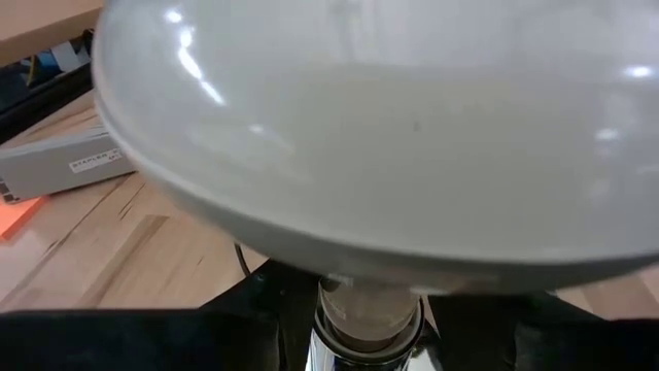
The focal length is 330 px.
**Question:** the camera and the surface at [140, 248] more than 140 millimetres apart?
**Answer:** yes

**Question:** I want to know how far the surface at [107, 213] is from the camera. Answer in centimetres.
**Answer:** 24.0 centimetres

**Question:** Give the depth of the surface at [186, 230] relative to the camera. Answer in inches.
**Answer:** 8.9 inches

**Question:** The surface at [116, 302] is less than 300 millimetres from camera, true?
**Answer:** yes

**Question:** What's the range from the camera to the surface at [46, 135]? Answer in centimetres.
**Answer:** 30.5 centimetres

